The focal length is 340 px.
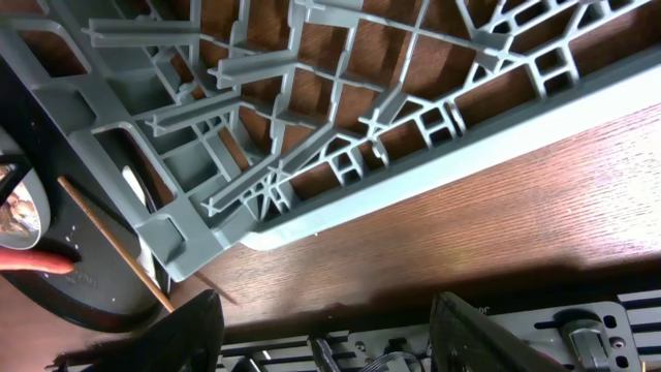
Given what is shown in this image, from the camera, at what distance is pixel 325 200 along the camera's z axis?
0.863ft

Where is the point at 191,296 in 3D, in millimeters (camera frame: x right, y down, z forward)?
(-157, 128, 386)

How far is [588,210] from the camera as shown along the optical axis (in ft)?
0.713

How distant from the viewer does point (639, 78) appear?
163 mm

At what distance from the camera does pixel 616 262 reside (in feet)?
0.738

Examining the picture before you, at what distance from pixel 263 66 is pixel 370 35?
71 millimetres

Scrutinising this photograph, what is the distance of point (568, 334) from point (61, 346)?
2.310 feet

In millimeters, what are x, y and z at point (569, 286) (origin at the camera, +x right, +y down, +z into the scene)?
(175, 73, 240)

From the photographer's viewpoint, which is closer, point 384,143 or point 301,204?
point 384,143

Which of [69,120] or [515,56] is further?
[69,120]

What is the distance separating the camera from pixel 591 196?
0.701 ft

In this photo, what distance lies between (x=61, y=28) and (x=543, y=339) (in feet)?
1.283

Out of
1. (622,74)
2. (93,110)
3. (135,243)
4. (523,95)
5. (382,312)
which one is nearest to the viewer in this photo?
(622,74)

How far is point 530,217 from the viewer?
0.231 metres

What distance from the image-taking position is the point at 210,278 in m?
0.364

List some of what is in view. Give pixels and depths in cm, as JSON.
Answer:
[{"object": "brown wooden desk", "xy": [465, 207], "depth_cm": 24.3}, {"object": "thin wooden stick", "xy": [114, 244], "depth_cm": 36.2}]

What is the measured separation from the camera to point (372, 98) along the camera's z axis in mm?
230

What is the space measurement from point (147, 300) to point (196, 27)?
33.5 centimetres
